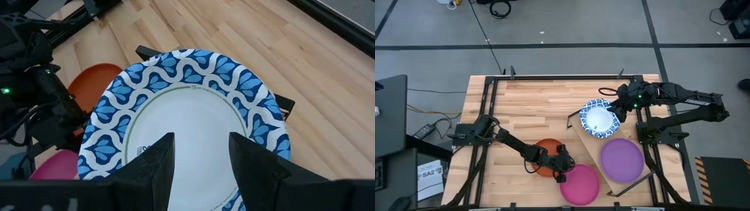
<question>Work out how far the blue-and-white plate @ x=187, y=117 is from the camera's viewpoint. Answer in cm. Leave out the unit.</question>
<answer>20.7</answer>
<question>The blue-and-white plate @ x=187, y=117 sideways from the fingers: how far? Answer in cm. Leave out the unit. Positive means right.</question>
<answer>-0.9</answer>
